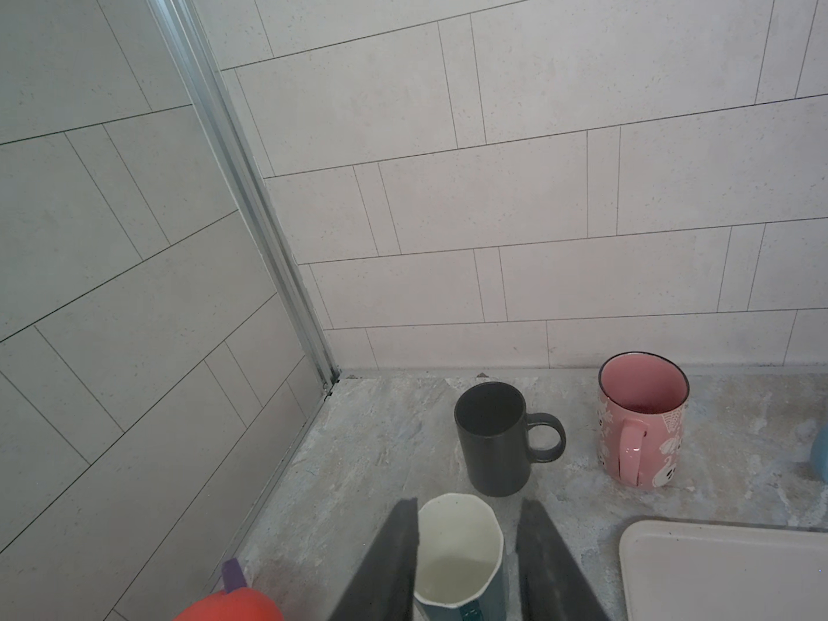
the black mug located at (497, 466) approach depth from fingertips = 236 mm
TCP correction for the tray located at (699, 571) = 212 mm to the right; 287 mm down
the black mug located at (497, 466) left-right offset from the fingertips = 32 mm to the right
the pink ghost mug located at (645, 386) fingertip range = 405 mm
fingertips to the tray located at (699, 571) along approach axis = 146 mm
